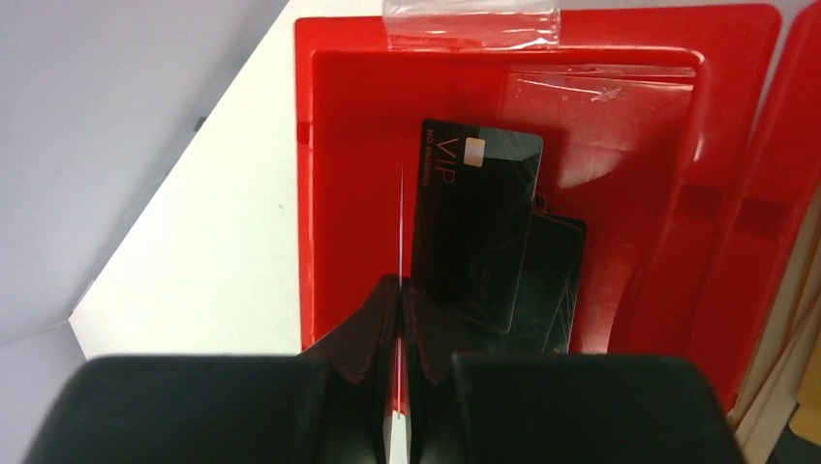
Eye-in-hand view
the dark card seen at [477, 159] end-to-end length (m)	0.081
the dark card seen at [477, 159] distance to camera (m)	0.166
